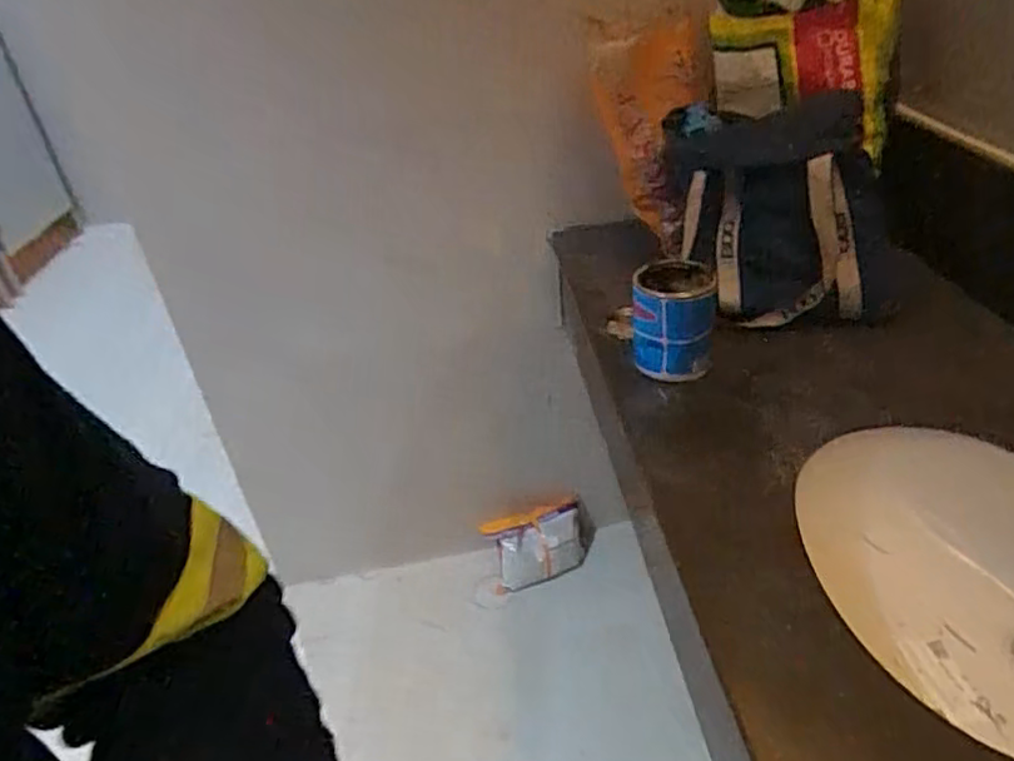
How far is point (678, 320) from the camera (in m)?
0.91
